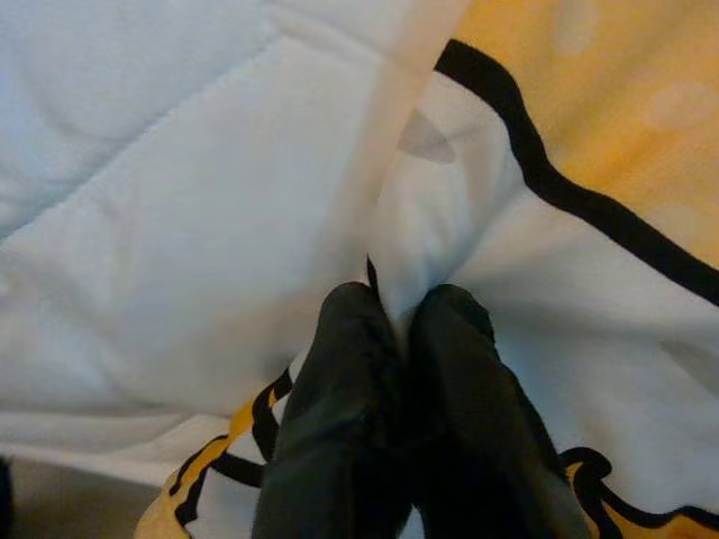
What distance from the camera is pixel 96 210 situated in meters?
0.112

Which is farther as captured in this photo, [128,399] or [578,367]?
[128,399]

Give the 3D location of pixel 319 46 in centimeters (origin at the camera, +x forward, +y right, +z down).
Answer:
(8.8, -0.8, -4.3)

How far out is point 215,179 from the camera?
10.1 centimetres

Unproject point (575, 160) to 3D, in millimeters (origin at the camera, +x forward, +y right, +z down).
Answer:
(80, 38, -19)

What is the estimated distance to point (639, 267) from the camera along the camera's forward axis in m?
0.083

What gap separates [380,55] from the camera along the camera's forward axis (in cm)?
8.6

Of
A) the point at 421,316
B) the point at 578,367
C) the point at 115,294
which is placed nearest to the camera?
the point at 421,316

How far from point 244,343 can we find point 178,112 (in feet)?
0.189

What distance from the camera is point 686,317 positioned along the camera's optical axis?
0.277ft

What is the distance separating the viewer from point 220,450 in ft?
0.369

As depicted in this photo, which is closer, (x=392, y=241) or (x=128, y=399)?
(x=392, y=241)

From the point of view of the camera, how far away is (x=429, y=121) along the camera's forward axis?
80 mm

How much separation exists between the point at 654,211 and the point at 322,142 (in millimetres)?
64

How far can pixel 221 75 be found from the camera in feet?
0.309

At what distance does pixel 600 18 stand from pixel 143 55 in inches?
3.42

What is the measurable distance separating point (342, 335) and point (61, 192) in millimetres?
89

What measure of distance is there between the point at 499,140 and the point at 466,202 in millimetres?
12

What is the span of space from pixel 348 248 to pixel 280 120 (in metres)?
0.031

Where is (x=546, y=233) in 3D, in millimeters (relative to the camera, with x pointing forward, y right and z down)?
(83, 34, -6)

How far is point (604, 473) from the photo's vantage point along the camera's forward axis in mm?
101

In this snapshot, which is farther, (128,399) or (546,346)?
(128,399)

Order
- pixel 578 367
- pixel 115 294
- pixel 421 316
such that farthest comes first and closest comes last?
pixel 115 294 → pixel 578 367 → pixel 421 316
